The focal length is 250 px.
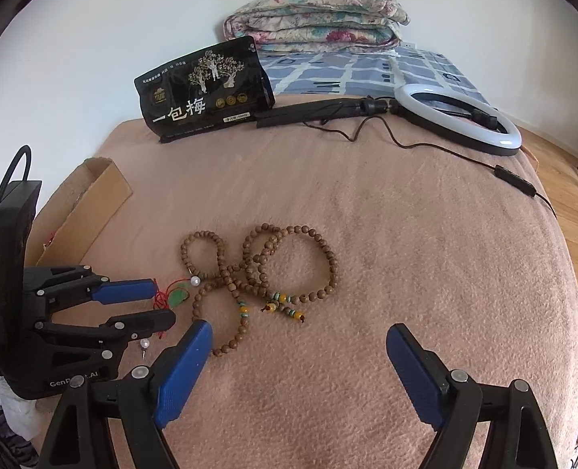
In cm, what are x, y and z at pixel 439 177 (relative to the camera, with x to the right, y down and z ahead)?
(17.1, -6.8, 24.1)

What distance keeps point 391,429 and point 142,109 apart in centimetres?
55.2

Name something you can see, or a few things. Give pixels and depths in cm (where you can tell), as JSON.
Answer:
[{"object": "ring light", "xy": [456, 116]}, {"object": "folded quilt", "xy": [315, 15]}, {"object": "black snack bag", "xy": [203, 92], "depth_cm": 35.2}, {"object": "beads", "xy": [255, 269]}, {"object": "pendant", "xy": [179, 297], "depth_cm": 19.6}, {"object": "cardboard box", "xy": [90, 204], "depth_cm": 25.5}]

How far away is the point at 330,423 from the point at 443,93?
0.592 m

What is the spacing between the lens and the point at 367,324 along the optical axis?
0.159 metres

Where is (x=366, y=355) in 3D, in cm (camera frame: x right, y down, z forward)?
(5.2, 8.0, 14.5)

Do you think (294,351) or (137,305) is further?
(137,305)

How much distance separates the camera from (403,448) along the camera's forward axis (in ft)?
0.327

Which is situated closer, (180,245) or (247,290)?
(247,290)

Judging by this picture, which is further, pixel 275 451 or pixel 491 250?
pixel 491 250

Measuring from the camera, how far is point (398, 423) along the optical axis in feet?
0.368

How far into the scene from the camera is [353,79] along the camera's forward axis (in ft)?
1.741

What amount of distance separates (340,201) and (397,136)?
16.0 cm

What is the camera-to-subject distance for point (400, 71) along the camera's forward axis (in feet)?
1.872

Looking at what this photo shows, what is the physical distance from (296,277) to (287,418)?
0.349 ft

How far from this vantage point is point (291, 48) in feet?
2.686

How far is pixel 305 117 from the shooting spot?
34.7 centimetres

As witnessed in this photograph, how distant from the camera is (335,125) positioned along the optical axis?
33.9 cm
